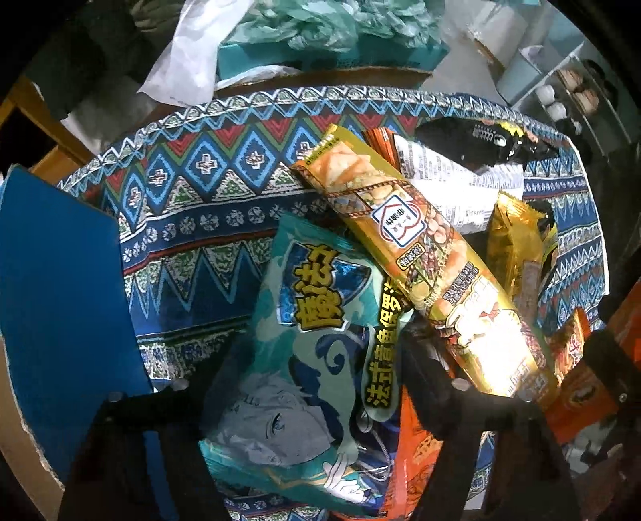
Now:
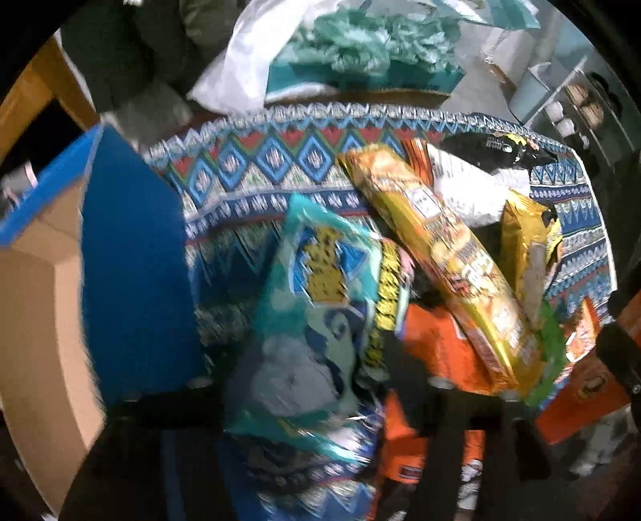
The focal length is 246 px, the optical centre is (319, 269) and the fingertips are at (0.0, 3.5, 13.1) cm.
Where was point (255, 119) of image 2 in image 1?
[188, 115]
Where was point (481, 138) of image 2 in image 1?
[466, 125]
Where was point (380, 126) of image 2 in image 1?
[339, 111]
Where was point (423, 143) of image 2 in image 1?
[389, 133]
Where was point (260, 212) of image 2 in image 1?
[187, 234]
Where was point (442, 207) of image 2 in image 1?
[425, 219]
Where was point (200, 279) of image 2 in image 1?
[139, 312]
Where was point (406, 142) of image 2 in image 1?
[368, 133]
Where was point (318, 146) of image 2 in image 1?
[260, 143]
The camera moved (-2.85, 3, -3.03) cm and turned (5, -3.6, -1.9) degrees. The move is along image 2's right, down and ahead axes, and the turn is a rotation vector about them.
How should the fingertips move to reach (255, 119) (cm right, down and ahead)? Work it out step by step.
Same point in image 1: (188, 115)
Lens distortion: too large to triangulate
Estimated depth ≈ 18.6 cm
Right of the camera ≈ -5.7 cm
Down from the camera ≈ -13.5 cm
Offset = (right, down, depth) - fingertips = (-5.7, -13.5, 18.6) - (0.0, 3.5, 13.1) = (-5.7, -17.0, 5.5) cm
Would the fingertips close on that exact spot? no
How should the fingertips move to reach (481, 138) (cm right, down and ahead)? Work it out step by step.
Same point in image 1: (466, 125)
Lens distortion: too large to triangulate
Estimated depth ≈ 16.5 cm
Right of the camera ≈ 14.8 cm
Down from the camera ≈ -12.0 cm
Offset = (right, down, depth) - fingertips = (14.8, -12.0, 16.5) - (0.0, 3.5, 13.1) = (14.8, -15.5, 3.4) cm
Would the fingertips close on that exact spot? no
